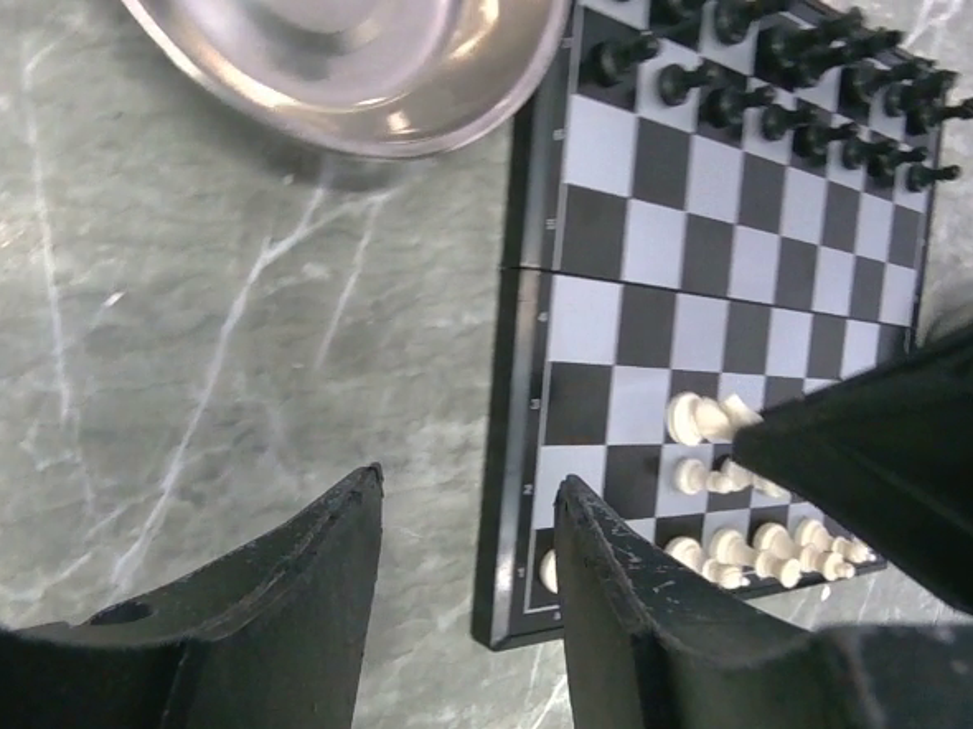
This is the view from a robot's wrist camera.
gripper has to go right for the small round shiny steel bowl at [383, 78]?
nope
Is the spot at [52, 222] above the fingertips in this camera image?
Yep.
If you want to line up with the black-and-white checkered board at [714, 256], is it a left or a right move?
Right!
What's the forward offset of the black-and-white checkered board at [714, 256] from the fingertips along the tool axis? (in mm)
160 millimeters forward.
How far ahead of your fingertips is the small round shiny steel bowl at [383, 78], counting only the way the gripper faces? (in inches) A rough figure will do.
Roughly 6 inches ahead of the tips.
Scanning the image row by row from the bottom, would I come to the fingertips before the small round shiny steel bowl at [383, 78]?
Yep.
